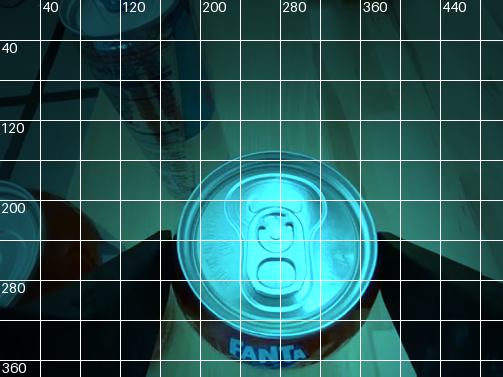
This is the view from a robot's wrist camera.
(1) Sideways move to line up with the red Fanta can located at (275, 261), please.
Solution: left by 0.004 m
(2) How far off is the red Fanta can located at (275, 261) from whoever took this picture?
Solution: 0.090 m
